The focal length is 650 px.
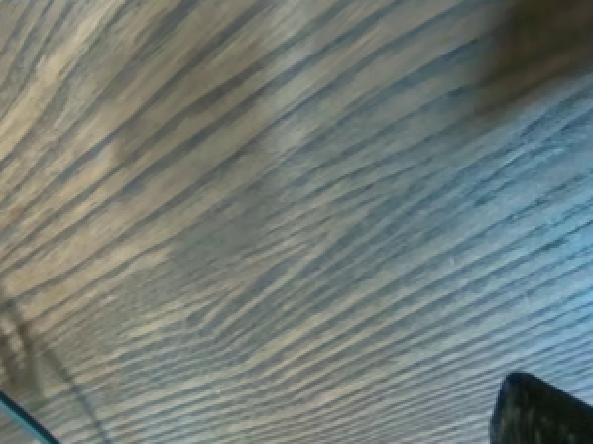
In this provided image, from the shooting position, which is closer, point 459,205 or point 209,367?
point 459,205

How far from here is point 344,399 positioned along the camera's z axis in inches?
7.05

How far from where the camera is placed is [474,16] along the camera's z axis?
111 millimetres

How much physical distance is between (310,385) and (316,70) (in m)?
0.092

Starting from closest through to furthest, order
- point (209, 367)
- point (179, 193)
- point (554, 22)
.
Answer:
1. point (554, 22)
2. point (179, 193)
3. point (209, 367)

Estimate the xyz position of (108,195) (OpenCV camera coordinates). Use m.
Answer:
(-0.048, -0.007, 0.159)

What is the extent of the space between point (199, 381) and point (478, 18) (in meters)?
0.130

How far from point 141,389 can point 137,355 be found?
0.64 inches

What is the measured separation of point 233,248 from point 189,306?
0.028 m

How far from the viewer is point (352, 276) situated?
153mm

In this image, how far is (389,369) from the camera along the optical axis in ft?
0.548

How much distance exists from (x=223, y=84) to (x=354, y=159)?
3.1 cm

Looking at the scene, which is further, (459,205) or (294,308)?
(294,308)

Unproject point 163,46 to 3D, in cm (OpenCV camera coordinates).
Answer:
(-2.7, -3.6, 12.9)

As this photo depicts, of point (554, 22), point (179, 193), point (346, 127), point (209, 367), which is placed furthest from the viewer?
point (209, 367)

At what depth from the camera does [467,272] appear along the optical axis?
143mm

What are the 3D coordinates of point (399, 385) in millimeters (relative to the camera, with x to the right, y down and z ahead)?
(24, 40, 170)

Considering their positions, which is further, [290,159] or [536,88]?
[290,159]

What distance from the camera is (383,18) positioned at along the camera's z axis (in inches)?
4.52

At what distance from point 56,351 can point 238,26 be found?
0.137 meters

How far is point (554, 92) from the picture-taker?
11.6 cm

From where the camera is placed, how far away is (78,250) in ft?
0.575

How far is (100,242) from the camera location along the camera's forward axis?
0.170 metres
